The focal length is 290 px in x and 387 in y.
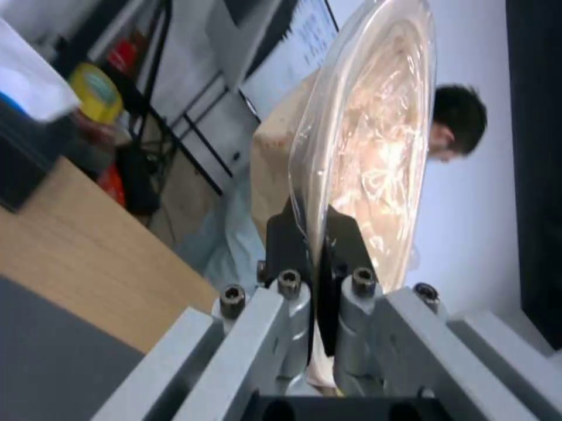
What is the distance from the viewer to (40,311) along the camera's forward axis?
0.42 m

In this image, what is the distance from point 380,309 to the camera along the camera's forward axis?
3.45 inches

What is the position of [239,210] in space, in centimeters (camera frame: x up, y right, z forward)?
(0.6, -15.6, 111.6)

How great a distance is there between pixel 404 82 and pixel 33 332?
1.693 feet

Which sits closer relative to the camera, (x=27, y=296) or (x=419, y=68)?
(x=419, y=68)

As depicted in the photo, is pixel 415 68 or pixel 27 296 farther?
pixel 27 296

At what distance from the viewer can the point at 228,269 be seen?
1.12m

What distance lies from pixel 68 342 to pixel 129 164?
1.57 metres

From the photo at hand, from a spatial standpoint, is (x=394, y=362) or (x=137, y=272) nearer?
(x=394, y=362)

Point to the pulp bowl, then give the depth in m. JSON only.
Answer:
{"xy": [374, 135], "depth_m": 0.176}

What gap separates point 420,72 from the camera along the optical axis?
6.79 inches

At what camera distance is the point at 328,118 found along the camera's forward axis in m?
0.12

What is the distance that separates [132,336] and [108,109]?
0.54 meters

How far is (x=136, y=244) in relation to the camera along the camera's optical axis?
64.8 centimetres

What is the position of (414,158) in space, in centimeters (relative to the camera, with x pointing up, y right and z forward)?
(2.7, 8.9, 18.6)

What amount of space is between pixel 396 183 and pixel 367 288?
10.7cm

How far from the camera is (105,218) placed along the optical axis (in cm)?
60.6

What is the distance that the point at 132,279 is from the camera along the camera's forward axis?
0.59 m
